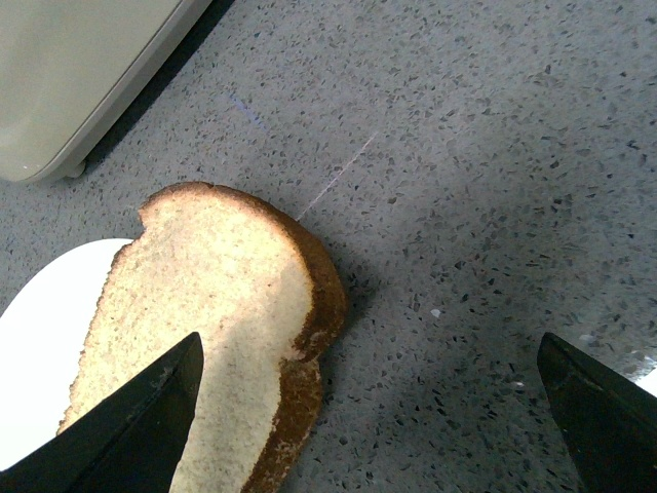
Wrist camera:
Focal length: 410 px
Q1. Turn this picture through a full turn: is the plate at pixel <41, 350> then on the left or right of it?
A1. Left

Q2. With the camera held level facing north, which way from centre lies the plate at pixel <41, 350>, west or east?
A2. West

